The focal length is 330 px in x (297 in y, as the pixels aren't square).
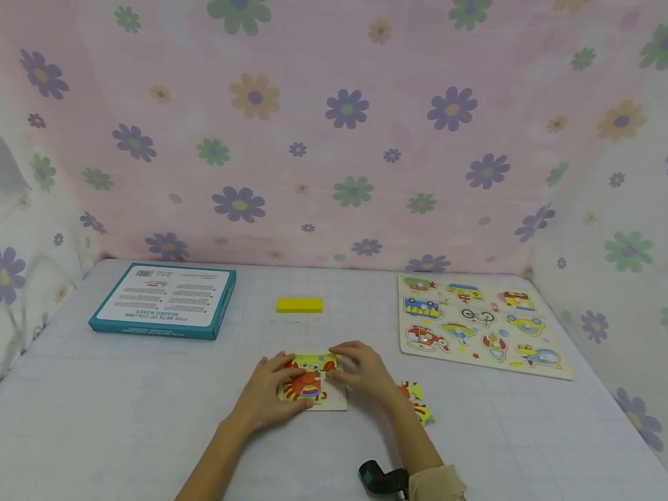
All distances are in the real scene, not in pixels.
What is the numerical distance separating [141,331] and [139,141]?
1.178ft

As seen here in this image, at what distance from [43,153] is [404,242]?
691 mm

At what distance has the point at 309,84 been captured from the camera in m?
0.454

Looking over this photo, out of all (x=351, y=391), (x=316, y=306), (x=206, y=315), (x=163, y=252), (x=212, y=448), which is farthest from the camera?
(x=163, y=252)

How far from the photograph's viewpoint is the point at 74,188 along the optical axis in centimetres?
58.3

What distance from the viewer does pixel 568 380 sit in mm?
592

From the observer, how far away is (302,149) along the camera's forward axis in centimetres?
51.8

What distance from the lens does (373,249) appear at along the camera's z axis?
0.706m

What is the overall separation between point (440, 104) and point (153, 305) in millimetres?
610

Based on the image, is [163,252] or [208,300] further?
[163,252]

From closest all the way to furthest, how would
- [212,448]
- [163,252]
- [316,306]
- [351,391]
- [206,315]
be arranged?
[212,448] < [351,391] < [206,315] < [316,306] < [163,252]

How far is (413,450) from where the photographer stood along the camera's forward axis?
1.364 ft

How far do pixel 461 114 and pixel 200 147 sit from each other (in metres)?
0.402

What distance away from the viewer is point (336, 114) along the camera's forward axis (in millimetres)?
486

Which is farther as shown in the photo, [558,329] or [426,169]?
[558,329]

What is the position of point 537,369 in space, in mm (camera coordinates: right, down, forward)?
(357, 233, 600)

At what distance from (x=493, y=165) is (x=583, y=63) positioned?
17.4 centimetres

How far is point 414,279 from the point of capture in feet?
2.461

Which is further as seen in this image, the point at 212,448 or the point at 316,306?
the point at 316,306

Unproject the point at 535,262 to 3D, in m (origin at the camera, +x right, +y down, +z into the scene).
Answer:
(0.446, 0.029, 0.759)

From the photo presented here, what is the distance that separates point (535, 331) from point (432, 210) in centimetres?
33.2

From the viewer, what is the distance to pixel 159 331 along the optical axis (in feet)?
1.848

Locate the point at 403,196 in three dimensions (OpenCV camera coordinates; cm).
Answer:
(12.5, -10.8, 60.6)
